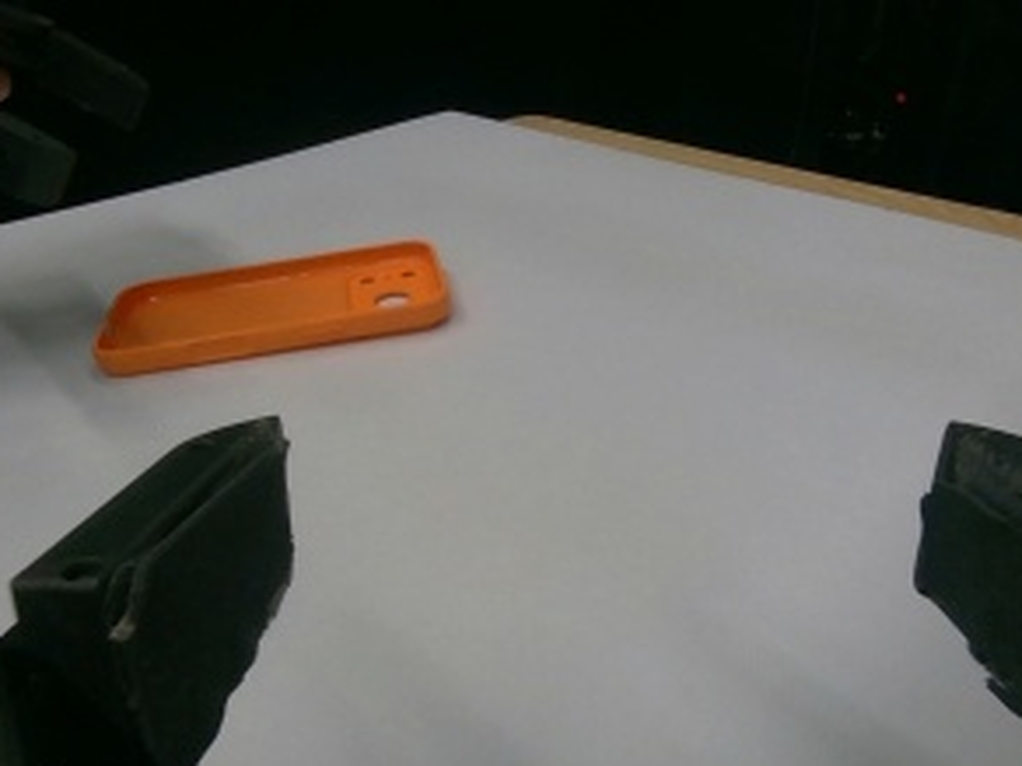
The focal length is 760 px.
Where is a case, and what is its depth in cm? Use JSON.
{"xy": [274, 302], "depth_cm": 36.5}
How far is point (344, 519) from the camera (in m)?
0.239
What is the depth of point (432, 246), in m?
0.383
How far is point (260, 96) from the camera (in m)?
1.076
